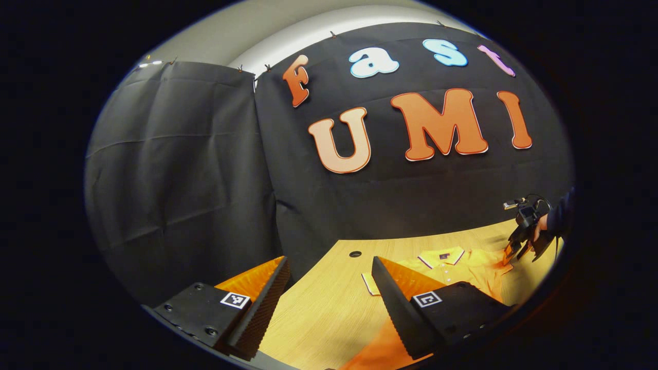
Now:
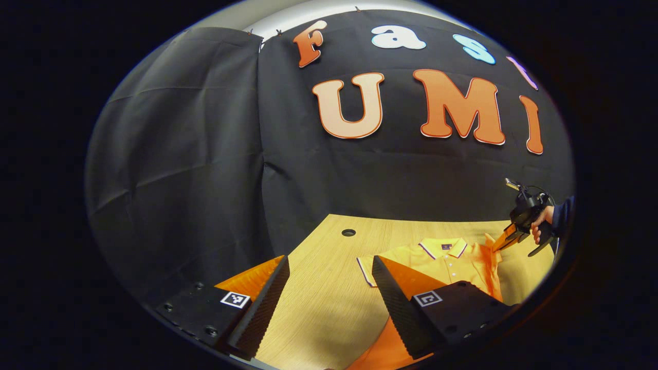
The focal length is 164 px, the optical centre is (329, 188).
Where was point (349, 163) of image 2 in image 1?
[349, 193]
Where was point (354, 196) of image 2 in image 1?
[358, 221]
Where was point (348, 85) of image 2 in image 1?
[337, 123]
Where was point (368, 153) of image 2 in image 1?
[364, 184]
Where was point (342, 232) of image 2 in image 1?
[350, 254]
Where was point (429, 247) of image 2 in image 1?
[427, 258]
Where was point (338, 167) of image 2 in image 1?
[340, 198]
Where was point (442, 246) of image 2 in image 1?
[440, 256]
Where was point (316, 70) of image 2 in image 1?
[308, 109]
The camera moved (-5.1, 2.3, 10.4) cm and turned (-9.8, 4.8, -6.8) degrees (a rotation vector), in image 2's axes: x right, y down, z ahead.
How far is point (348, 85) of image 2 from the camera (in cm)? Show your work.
In image 1: (337, 123)
Lens distortion: too large to triangulate
Depth by eye: about 54.6 cm
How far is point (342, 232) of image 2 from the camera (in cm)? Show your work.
In image 1: (350, 254)
Lens distortion: too large to triangulate
Depth by eye: about 64.0 cm
